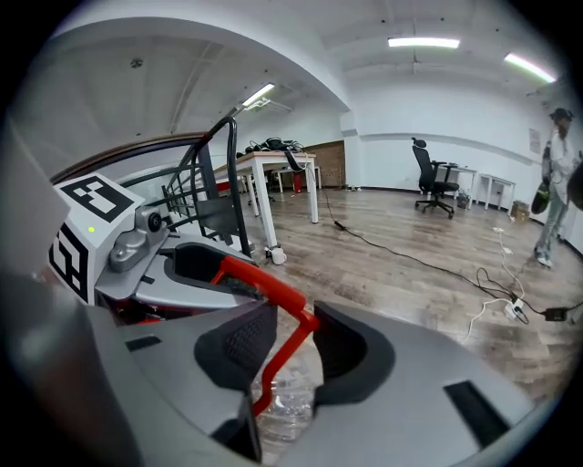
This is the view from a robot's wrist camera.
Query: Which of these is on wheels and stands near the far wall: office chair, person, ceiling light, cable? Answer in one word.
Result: Chair
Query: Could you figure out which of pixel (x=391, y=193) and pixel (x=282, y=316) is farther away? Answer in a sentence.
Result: Pixel (x=391, y=193) is farther.
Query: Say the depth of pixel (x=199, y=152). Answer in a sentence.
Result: Its depth is about 82 cm.
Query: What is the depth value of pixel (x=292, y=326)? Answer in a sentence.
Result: The depth is 54 cm.
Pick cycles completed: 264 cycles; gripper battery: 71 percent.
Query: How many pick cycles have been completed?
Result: 264 pick cycles have been completed.
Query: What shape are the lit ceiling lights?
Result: Long, thin rectangles
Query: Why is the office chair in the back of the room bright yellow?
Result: The office chair isn't yellow; it is black.
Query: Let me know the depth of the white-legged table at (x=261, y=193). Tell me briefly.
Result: 93 cm from the camera.
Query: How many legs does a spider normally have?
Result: A spider normally has eight legs.
